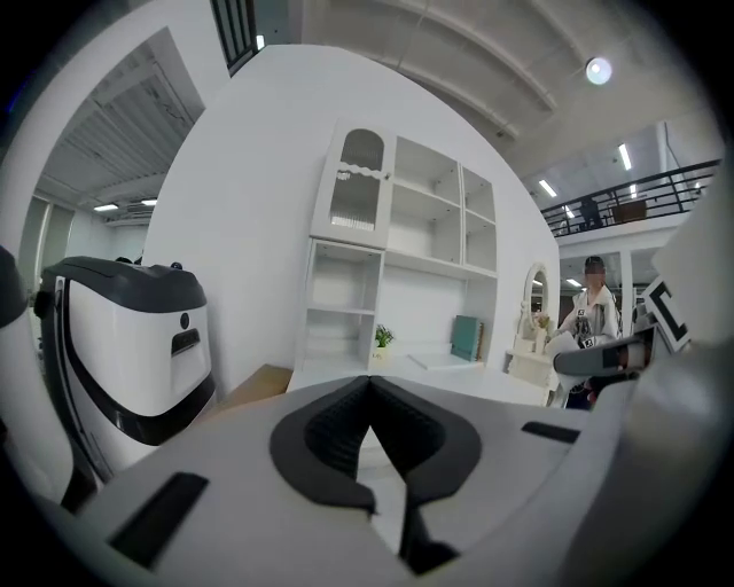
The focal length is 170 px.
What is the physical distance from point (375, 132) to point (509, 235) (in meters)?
1.351

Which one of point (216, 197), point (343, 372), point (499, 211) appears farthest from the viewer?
point (499, 211)

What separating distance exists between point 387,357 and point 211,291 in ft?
3.096

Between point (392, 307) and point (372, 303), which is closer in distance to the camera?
point (372, 303)

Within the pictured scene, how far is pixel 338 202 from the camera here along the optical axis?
611 millimetres

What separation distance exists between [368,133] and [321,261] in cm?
66.4

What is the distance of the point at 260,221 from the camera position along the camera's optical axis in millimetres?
759

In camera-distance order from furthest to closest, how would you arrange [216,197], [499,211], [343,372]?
[499,211] → [216,197] → [343,372]

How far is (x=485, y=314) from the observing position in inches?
35.11

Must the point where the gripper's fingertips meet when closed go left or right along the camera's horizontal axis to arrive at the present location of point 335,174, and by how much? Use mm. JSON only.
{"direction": "left", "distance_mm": 135}

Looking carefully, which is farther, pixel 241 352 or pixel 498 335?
pixel 498 335

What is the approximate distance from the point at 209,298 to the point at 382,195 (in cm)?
96.3

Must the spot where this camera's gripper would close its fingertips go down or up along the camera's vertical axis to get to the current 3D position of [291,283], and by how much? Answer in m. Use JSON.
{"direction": "up", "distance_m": 0.101}

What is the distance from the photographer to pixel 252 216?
2.453ft

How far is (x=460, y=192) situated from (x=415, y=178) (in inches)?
12.65

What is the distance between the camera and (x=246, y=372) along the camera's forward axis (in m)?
0.743

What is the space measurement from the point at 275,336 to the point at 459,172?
1.296 metres

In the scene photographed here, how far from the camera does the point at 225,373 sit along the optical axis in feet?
2.344

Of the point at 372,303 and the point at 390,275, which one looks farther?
the point at 390,275

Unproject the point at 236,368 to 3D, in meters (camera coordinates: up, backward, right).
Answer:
(-0.389, -0.731, -0.676)

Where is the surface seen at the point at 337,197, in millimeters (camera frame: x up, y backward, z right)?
(367, -609, -114)

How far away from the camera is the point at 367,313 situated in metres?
0.652

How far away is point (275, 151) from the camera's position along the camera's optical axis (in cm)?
75.6

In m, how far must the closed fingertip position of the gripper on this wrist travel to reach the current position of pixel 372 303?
0.590

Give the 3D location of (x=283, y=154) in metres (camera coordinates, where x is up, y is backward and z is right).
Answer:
(0.791, -0.768, -0.474)

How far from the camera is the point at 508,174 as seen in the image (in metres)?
1.257

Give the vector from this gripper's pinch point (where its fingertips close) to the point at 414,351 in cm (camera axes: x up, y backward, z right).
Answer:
(-28.1, -84.4, 26.2)
